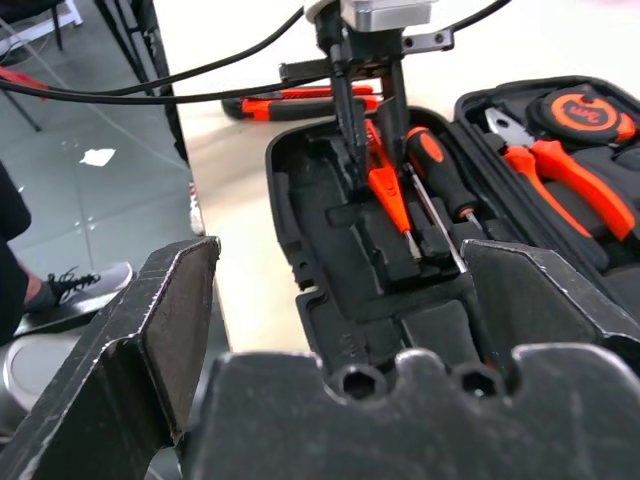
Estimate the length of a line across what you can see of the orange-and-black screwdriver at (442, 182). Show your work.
Real size ~ 2.0 cm
Edges: (432, 189), (457, 173)
Apparent size = sqrt((457 - 432)**2 + (189 - 173)**2) = 30 px
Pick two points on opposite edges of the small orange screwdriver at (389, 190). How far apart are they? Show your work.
Real size ~ 1.6 cm
Edges: (376, 195), (399, 187)
Apparent size = sqrt((399 - 376)**2 + (195 - 187)**2) = 24 px
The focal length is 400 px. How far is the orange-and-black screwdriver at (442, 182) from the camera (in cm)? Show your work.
Depth = focal length * real size / apparent size = 400 * 2.0 / 30 = 26.7 cm
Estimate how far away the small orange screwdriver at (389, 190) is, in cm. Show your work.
Depth = focal length * real size / apparent size = 400 * 1.6 / 24 = 26.7 cm
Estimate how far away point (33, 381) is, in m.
0.325
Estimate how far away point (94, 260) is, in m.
1.092
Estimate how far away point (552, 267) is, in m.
0.072
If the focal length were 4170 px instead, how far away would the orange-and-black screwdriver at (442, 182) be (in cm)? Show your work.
Depth = focal length * real size / apparent size = 4170 * 2.0 / 30 = 278.0 cm
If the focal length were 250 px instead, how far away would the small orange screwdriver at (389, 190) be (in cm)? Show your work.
Depth = focal length * real size / apparent size = 250 * 1.6 / 24 = 16.7 cm
